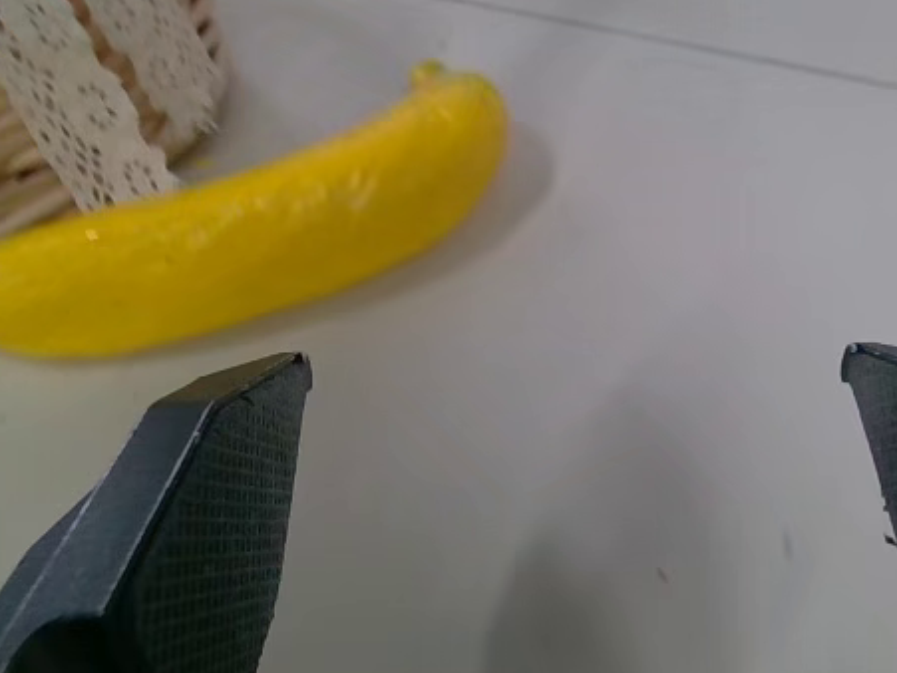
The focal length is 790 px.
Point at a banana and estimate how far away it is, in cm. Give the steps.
Location: (124, 279)
Edge pixels: (202, 187), (255, 316)
Apparent size = sqrt((255 - 202)**2 + (316 - 187)**2) = 139 px
Actual size ~ 3.2 cm
Depth = focal length * actual size / apparent size = 790 * 3.2 / 139 = 18.2 cm
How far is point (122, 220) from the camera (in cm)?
17.8
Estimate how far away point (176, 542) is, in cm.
6.3
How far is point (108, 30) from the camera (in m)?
0.198
